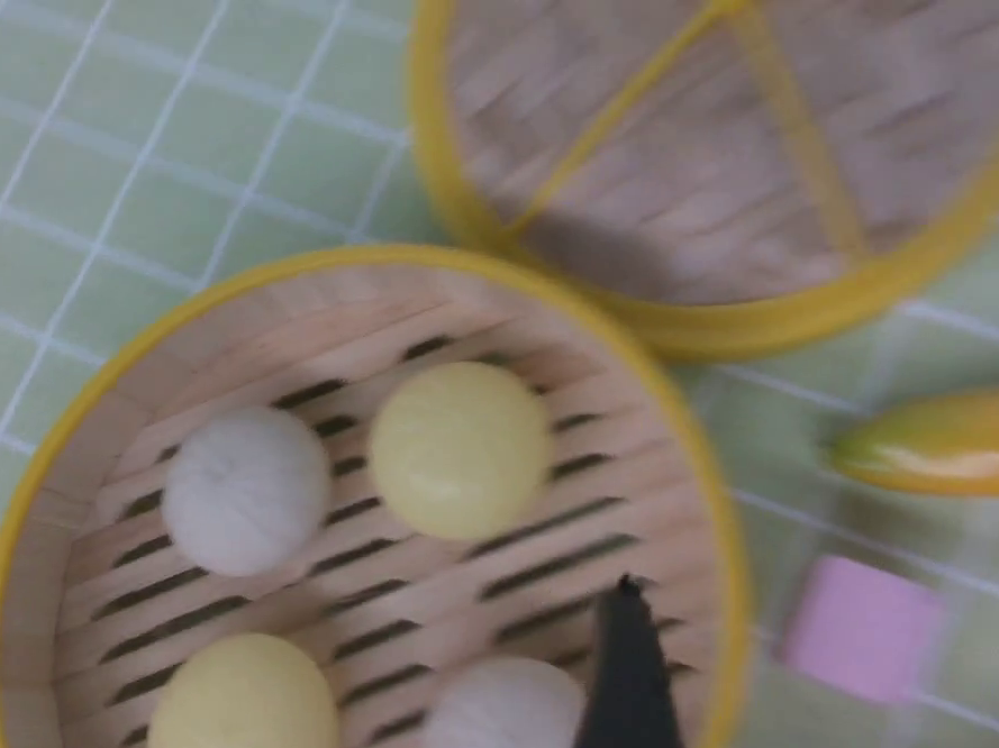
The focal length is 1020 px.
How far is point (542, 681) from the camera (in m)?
0.292
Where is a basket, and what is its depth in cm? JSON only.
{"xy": [307, 335], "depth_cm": 34.8}
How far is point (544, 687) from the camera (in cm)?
29.1
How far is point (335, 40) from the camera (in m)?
0.400
